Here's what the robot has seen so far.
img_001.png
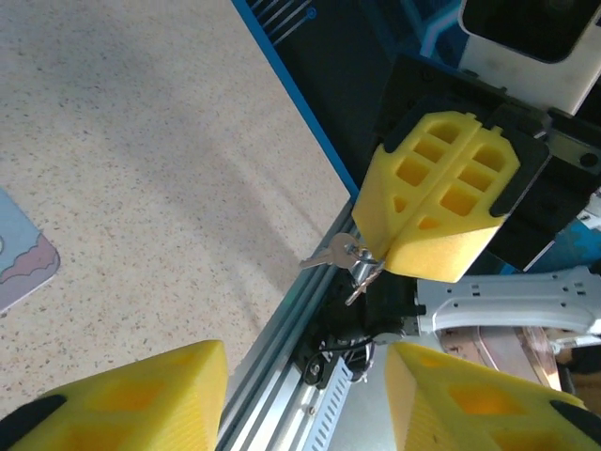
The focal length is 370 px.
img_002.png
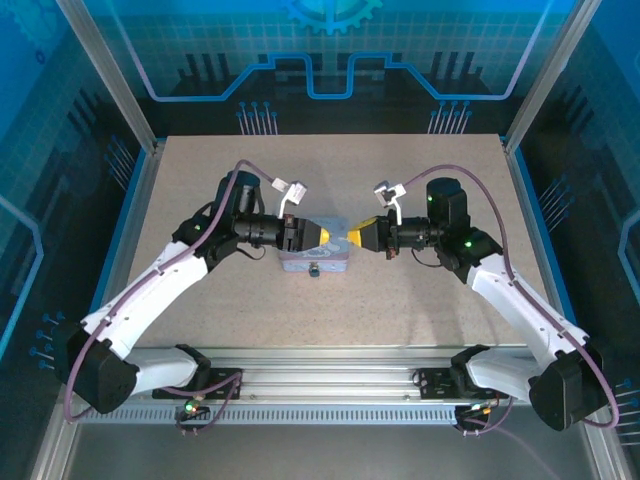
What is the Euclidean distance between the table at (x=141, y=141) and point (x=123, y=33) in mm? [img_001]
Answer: 142 millimeters
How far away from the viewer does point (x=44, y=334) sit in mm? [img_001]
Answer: 282 millimeters
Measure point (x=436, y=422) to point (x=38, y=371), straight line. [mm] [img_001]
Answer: 315 millimeters
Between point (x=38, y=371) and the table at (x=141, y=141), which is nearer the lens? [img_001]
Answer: point (x=38, y=371)
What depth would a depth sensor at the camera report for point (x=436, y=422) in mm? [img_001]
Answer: 61 millimeters
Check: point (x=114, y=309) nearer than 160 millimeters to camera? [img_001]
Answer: no
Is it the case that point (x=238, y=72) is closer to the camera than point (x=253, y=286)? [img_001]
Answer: no
